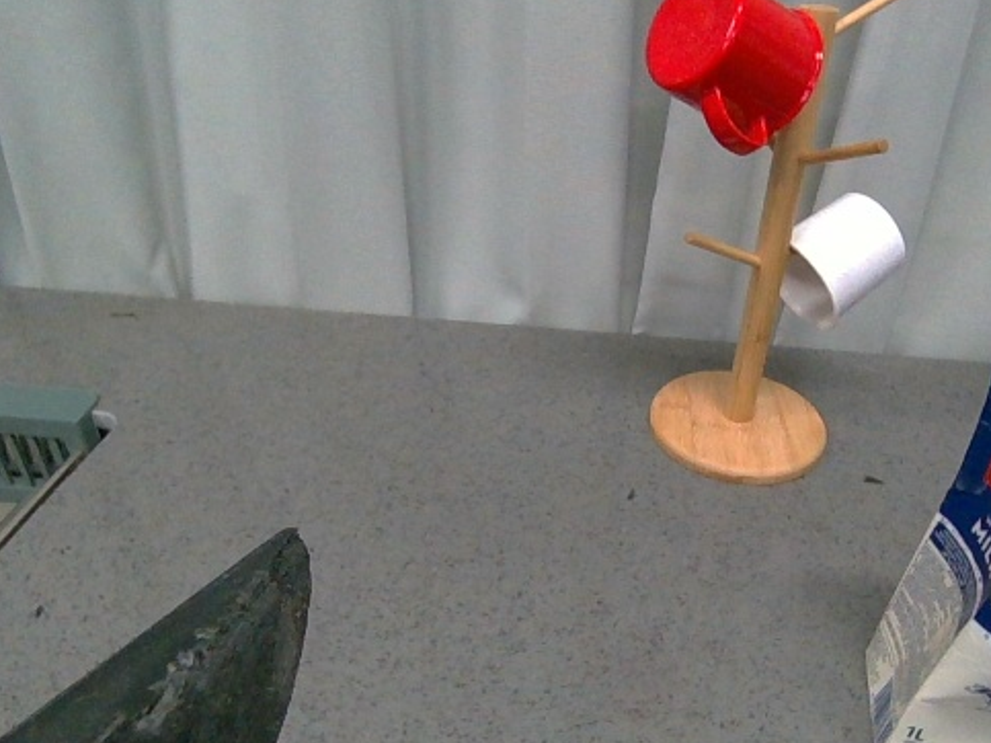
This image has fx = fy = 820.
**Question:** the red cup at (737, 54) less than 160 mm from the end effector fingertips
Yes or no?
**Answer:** no

